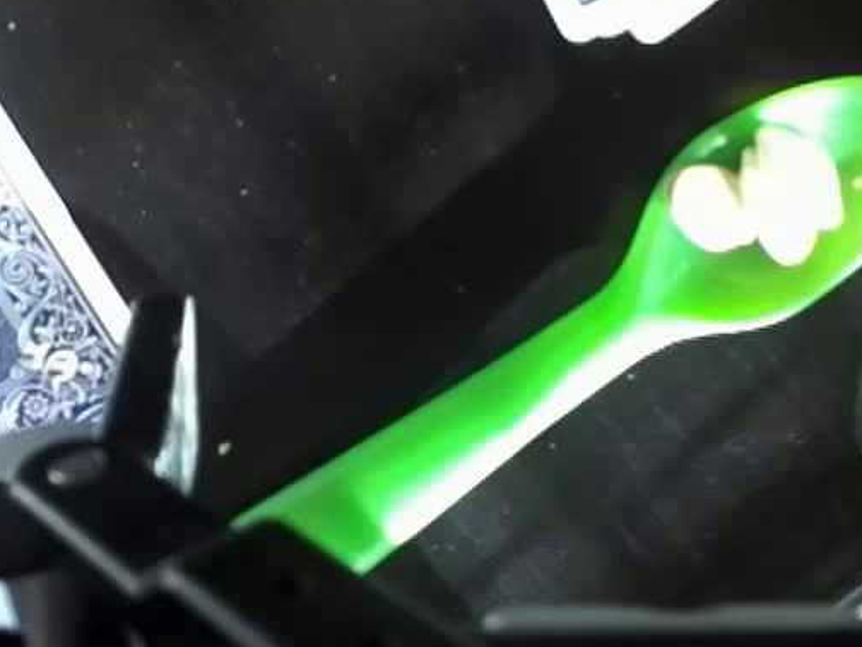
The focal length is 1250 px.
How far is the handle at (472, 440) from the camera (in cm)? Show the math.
True size ≈ 1.5 cm
Edge pixels: (443, 392), (492, 472)
Apparent size = √((492 − 443)² + (472 − 392)²) = 94 px
Depth = focal length × true size ÷ apparent size = 1250 × 1.5 ÷ 94 = 19.9 cm
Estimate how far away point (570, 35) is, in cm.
20.5
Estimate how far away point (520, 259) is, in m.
0.21
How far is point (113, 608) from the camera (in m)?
0.10
